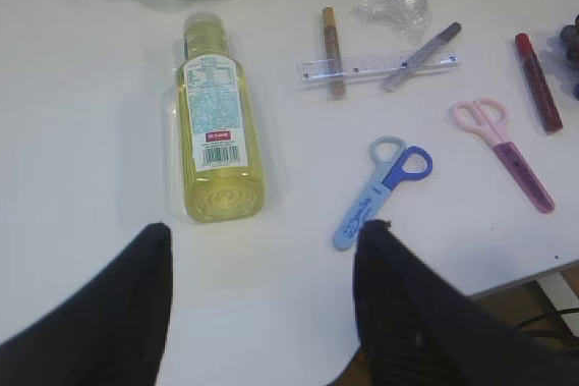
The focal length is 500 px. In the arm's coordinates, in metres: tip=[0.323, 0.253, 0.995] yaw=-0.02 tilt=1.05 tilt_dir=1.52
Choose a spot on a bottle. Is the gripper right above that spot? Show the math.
Bottle: pixel (215, 132)
Going straight down, the gripper lands: below the picture
Gap right in the picture ≈ -0.024 m
Gap up in the picture ≈ 0.178 m
Picture right, in the arm's axes = (cos(yaw), sin(yaw)) = (cos(-0.02), sin(-0.02)) = (1.000, -0.020)
Picture up, in the arm's axes = (-sin(yaw), cos(yaw)) = (0.020, 1.000)
Move = gap right · picture right + gap up · picture up = -0.024 · (1.000, -0.020) + 0.178 · (0.020, 1.000) = (-0.020, 0.178) m
Goal = tip + move = (0.323, 0.253) + (-0.020, 0.178) = (0.303, 0.431) m
Distance to move = √((-0.020)² + 0.178²) = 0.179 m
Lined up (within 0.02 m)? 0.179 ≥ 0.02, so no
